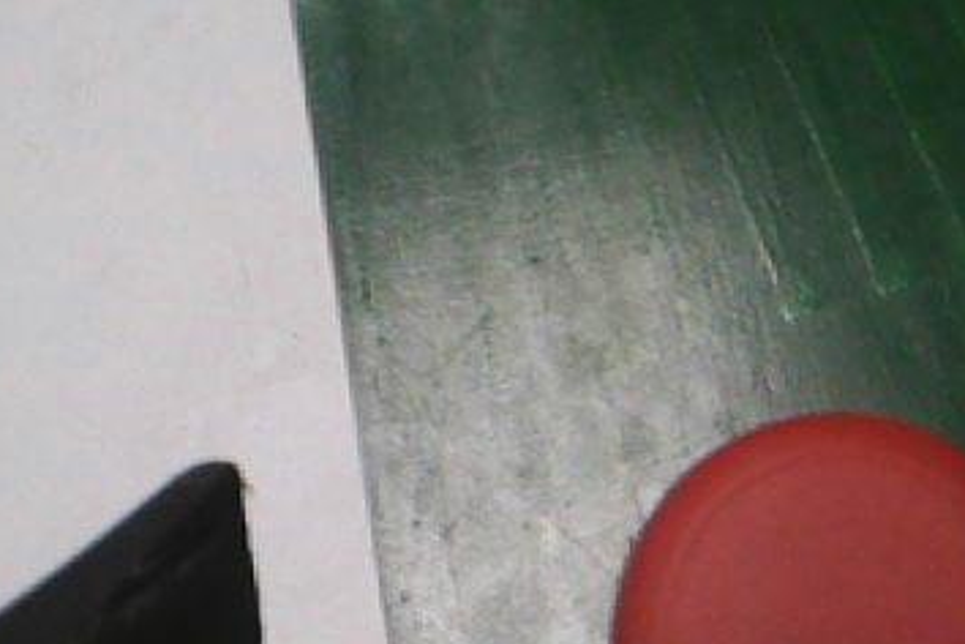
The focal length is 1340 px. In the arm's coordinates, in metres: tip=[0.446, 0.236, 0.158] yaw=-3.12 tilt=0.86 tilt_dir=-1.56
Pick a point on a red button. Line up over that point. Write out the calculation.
Red button: pixel (854, 639)
Spot straight below the gripper: (694, 553)
Error right in the picture ≈ 0.013 m
Error up in the picture ≈ -0.007 m
Picture right, in the arm's axes = (cos(yaw), sin(yaw)) = (cos(-3.12), sin(-3.12)) = (-1.000, -0.022)
Picture up, in the arm's axes = (-sin(yaw), cos(yaw)) = (0.022, -1.000)
Move = error right * picture right + error up * picture up = 0.013 * (-1.000, -0.022) + (-0.007) * (0.022, -1.000) = (-0.013, 0.007) m
New position = tip + move = (0.446, 0.236) + (-0.013, 0.007) = (0.433, 0.243) m
Length of the move = sqrt((-0.013)^2 + 0.007^2) = 0.015 m
Lined up to begin with (within 0.02 m)? 0.015 < 0.02, so yes
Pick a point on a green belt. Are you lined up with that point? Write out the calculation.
Green belt: pixel (696, 107)
Spot straight below the gripper: (694, 553)
Error right in the picture ≈ 0.004 m
Error up in the picture ≈ 0.087 m
Picture right, in the arm's axes = (cos(yaw), sin(yaw)) = (cos(-3.12), sin(-3.12)) = (-1.000, -0.022)
Picture up, in the arm's axes = (-sin(yaw), cos(yaw)) = (0.022, -1.000)
Move = error right * picture right + error up * picture up = 0.004 * (-1.000, -0.022) + 0.087 * (0.022, -1.000) = (-0.002, -0.087) m
New position = tip + move = (0.446, 0.236) + (-0.002, -0.087) = (0.444, 0.149) m
Length of the move = sqrt((-0.002)^2 + (-0.087)^2) = 0.087 m
Lined up (within 0.02 m)? 0.087 >= 0.02, so no
